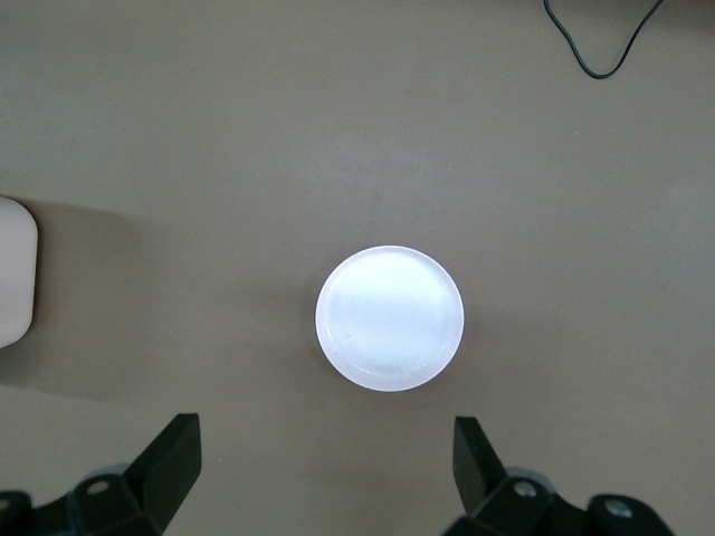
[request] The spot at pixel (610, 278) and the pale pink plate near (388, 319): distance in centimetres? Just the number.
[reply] 28.5
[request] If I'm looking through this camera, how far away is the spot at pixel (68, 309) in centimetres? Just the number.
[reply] 57.8
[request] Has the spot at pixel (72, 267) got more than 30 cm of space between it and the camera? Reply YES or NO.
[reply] YES
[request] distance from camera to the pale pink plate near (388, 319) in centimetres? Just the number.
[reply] 55.3
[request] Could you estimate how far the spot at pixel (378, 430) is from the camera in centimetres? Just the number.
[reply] 57.1
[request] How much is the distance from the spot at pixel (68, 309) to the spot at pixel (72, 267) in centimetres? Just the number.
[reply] 5.8
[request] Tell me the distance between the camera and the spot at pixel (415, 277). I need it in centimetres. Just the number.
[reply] 54.5
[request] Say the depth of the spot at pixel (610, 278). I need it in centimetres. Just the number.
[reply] 54.1
